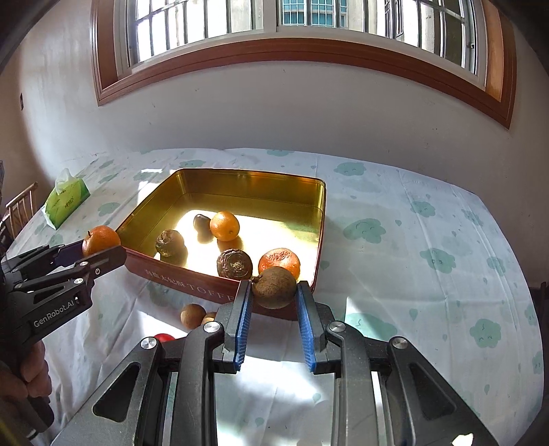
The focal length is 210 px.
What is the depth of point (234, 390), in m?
0.138
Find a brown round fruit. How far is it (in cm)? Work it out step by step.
Location: (273, 288)
Edge pixels: (270, 267), (278, 308)
Span in the image = √((278 - 270)² + (308 - 267)²) = 42 px
Actual span ≈ 2.3 cm
Depth = focal length · actual span / span in the image = 210 · 2.3 / 42 = 11.5 cm
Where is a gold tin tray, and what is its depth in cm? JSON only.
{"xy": [279, 209], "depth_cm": 30.3}
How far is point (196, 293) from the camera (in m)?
0.198
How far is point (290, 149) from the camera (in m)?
0.574
